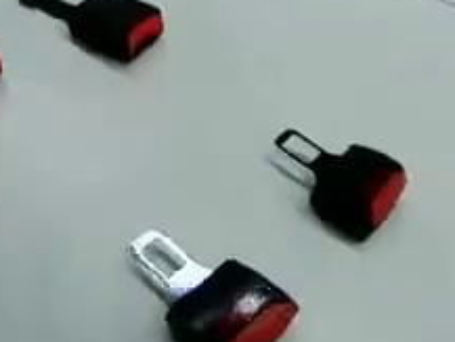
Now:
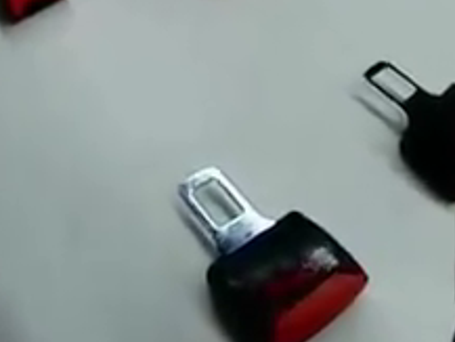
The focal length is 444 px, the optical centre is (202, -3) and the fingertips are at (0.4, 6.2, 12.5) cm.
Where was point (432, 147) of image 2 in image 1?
[338, 200]
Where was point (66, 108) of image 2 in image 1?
[13, 184]
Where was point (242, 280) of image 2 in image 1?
[196, 317]
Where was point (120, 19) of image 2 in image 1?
[52, 99]
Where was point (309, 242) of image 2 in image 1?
[246, 282]
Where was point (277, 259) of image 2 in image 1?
[223, 298]
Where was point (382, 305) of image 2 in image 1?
[312, 331]
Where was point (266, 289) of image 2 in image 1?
[217, 323]
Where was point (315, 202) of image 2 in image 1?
[244, 250]
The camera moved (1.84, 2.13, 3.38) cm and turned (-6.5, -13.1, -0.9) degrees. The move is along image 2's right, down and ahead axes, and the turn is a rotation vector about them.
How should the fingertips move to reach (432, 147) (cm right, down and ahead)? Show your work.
In image 1: (338, 200)
Lens distortion: too large to triangulate
Depth ~ 17.4 cm
Right of the camera ~ 10.5 cm
Down from the camera ~ 6.8 cm
Offset = (right, down, depth) - fingertips = (10.5, 6.8, 17.4) - (0.4, 6.2, 12.5) = (10.1, 0.6, 4.9) cm
If I closed now, would that point be between the fingertips? no
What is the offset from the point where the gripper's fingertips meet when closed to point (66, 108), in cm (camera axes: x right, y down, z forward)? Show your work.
In image 1: (13, 184)
Lens distortion: too large to triangulate
Depth ~ 23.5 cm
Right of the camera ~ -7.7 cm
Down from the camera ~ 6.2 cm
Offset = (right, down, depth) - fingertips = (-7.7, 6.2, 23.5) - (0.4, 6.2, 12.5) = (-8.1, 0.0, 11.0) cm
If I closed now, would that point be between the fingertips? no
